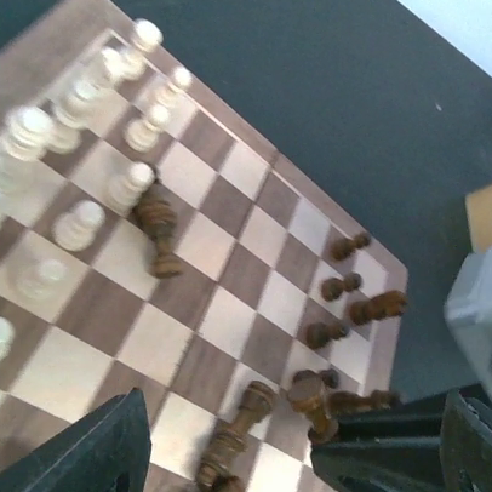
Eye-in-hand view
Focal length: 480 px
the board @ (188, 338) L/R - Left
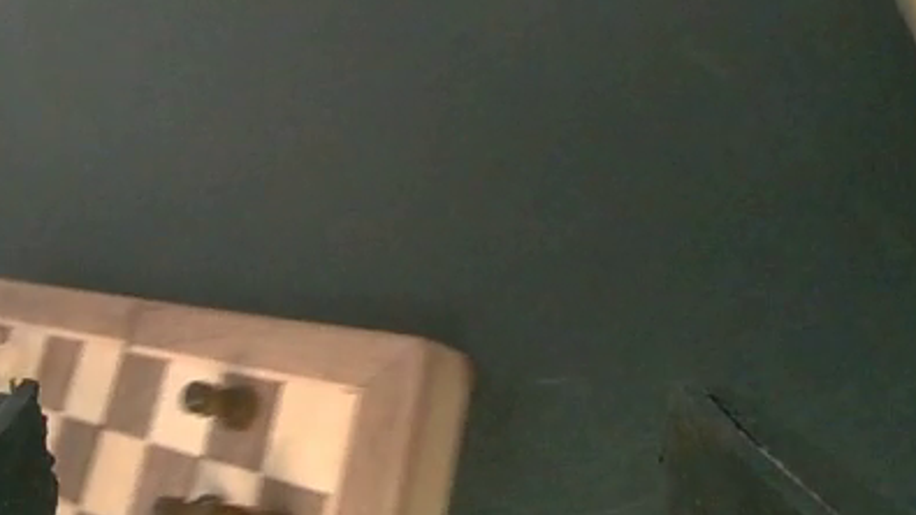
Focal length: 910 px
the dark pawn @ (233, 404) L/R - Left
